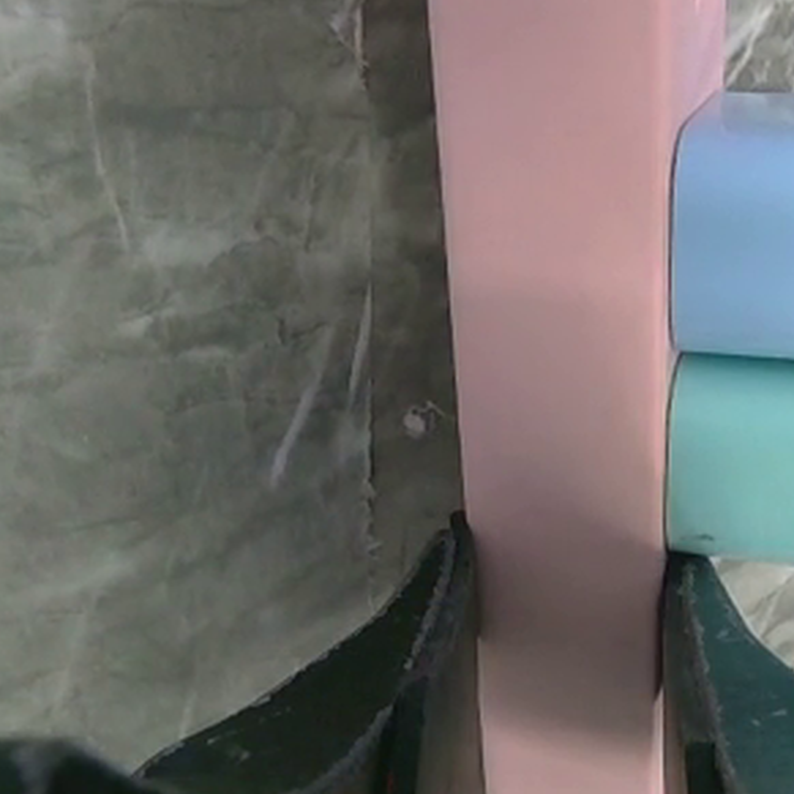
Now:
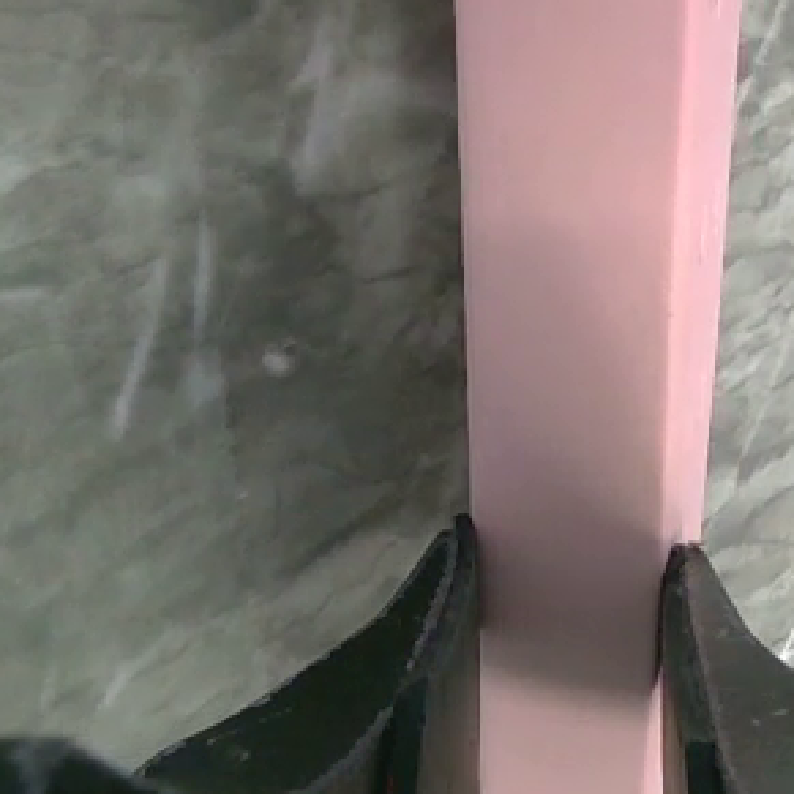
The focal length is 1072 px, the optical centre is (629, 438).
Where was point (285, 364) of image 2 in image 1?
[421, 426]
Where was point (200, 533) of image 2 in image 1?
[333, 579]
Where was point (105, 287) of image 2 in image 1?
[280, 349]
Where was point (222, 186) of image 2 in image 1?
[387, 264]
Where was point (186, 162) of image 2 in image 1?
[360, 241]
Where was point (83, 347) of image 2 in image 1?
[255, 402]
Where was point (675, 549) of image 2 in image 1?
on the gripper
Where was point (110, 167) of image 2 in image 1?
[296, 244]
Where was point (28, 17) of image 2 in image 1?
[248, 112]
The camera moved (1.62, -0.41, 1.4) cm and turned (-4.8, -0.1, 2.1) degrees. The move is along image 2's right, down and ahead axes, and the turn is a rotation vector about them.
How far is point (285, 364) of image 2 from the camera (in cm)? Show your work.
Same point in image 1: (421, 426)
Lens distortion: small
Corrected for the turn = (421, 426) rotated by (4.8, 0.1, -2.1) degrees = (420, 344)
Shift in x = 420 - 285 = 135 px
Pixels from centre = 420 - 629 = -209 px
Depth = (focal length * move right - pixels from centre * move ahead) / shift = (1072 * 1.62 - (-209) * 1.4) / 135 = (1736.64 - (-292.6)) / 135 = 2029.24 / 135 = 15.0 cm
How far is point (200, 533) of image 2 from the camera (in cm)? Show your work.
Same point in image 1: (333, 579)
Lens distortion: small
Corrected for the turn = (333, 579) rotated by (4.8, 0.1, -2.1) degrees = (341, 499)
Shift in x = 341 - 200 = 141 px
Pixels from centre = 341 - 629 = -288 px
Depth = (focal length * move right - pixels from centre * move ahead) / shift = (1072 * 1.62 - (-288) * 1.4) / 141 = (1736.64 - (-403.2)) / 141 = 2139.84 / 141 = 15.2 cm
